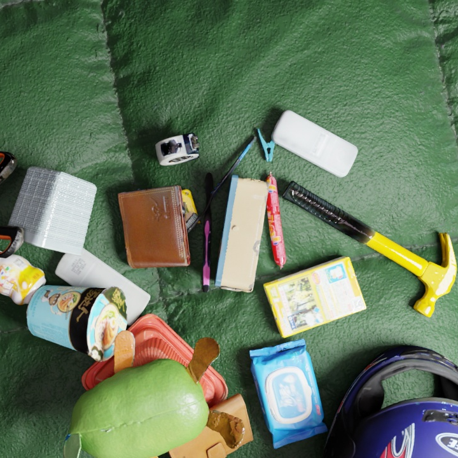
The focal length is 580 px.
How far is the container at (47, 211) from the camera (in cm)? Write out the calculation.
Edge pixels: (61, 171), (43, 248)
Actual size ≈ 11.7 cm
Size in pixels = √((61 - 43)² + (248 - 171)²) = 79 px
Distance from the camera = focal length · actual size / size in pixels = 580 · 11.7 / 79 = 85.9 cm
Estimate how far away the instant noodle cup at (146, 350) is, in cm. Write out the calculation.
Edge pixels: (82, 375), (227, 394)
Actual size ≈ 22.2 cm
Size in pixels = √((227 - 82)² + (394 - 375)²) = 146 px
Distance from the camera = focal length · actual size / size in pixels = 580 · 22.2 / 146 = 88.2 cm
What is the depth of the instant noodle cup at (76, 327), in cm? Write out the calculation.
Edge pixels: (27, 323), (127, 323)
Actual size ≈ 14.8 cm
Size in pixels = 127 - 27 = 100 px
Distance from the camera = focal length · actual size / size in pixels = 580 · 14.8 / 100 = 85.8 cm
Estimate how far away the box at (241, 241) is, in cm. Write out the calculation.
Edge pixels: (251, 178), (233, 291)
Actual size ≈ 17.2 cm
Size in pixels = √((251 - 233)² + (291 - 178)²) = 114 px
Distance from the camera = focal length · actual size / size in pixels = 580 · 17.2 / 114 = 87.5 cm
